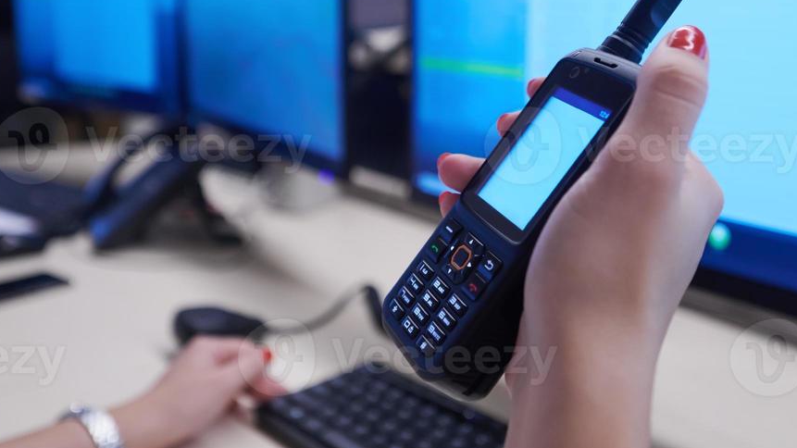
The mouse at (x=213, y=324) has a depth from the camera of 37 in.
The computer monitor at (x=268, y=19) and the mouse at (x=213, y=324) sit about 15 in from each other.
The computer monitor at (x=268, y=19) is at a depth of 46 in.
